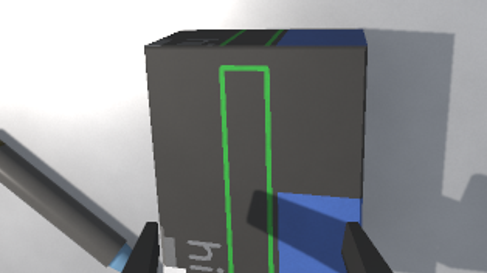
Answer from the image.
Does the marker at (x=51, y=202) lie on the left-hand or right-hand side of the gripper? Answer in a sentence.
Answer:
For the marker at (x=51, y=202), it's left.
How far do the arm's fingertips sit from the box at (x=259, y=160)? Tell me briefly.
Answer:
1.0 inches, roughly.
What advance is still needed to bring the fingertips level with the marker at (x=51, y=202)? Answer in a sentence.
Answer:
The marker at (x=51, y=202) is 2.5 inches ahead.
